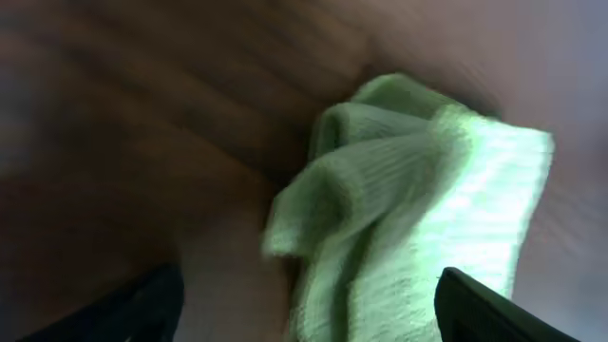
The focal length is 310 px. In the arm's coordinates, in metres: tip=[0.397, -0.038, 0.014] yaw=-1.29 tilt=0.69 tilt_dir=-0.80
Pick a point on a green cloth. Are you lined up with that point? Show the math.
Green cloth: pixel (408, 202)
Going straight down, the gripper lands at: (262, 251)
Offset right in the image ≈ 0.043 m
Offset up in the image ≈ 0.020 m
Image right, in the arm's axes = (cos(yaw), sin(yaw)) = (cos(-1.29), sin(-1.29)) = (0.277, -0.961)
Image up, in the arm's axes = (-sin(yaw), cos(yaw)) = (0.961, 0.277)
Move = offset right × image right + offset up × image up = 0.043 × (0.277, -0.961) + 0.020 × (0.961, 0.277) = (0.031, -0.036) m
Target = tip + move = (0.397, -0.038) + (0.031, -0.036) = (0.428, -0.074) m
Length of the move = √(0.031² + (-0.036)²) = 0.048 m
Lined up (within 0.02 m)? 0.048 ≥ 0.02, so no
